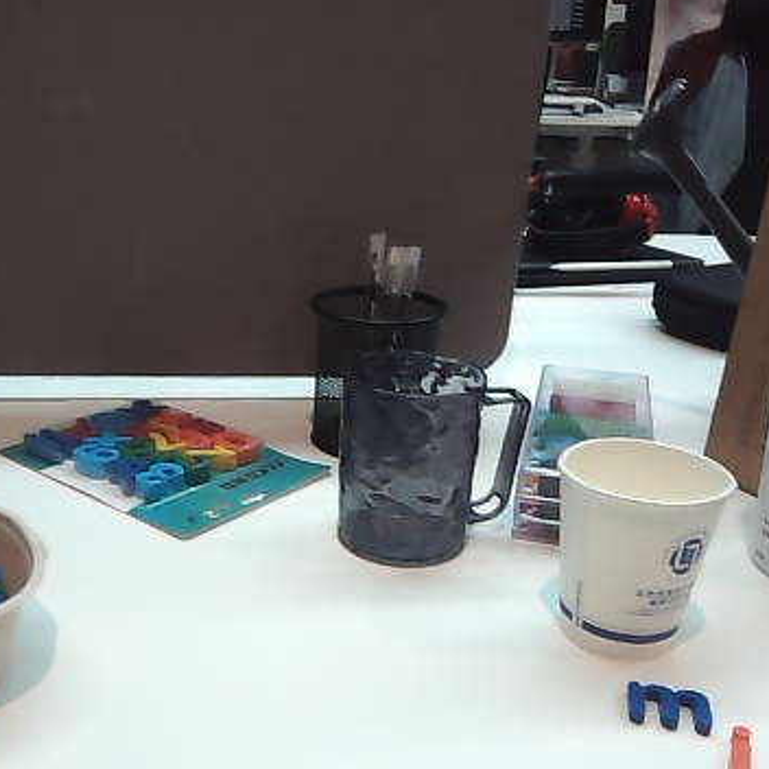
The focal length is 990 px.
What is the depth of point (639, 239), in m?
1.188
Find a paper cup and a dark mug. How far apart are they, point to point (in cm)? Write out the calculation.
Paper cup: pixel (643, 503), depth ~ 41.5 cm
Dark mug: pixel (411, 422), depth ~ 49.5 cm
Difference across the image ~ 9.8 cm
Depth difference = 49.5 - 41.5 = 8.0 cm
Total distance = sqrt(difference across the image**2 + depth difference**2) = sqrt(9.8**2 + 8.0**2) = 12.7 cm
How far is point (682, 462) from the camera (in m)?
0.464
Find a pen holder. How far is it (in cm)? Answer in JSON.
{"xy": [361, 320], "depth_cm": 62.5}
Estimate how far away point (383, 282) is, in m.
0.683
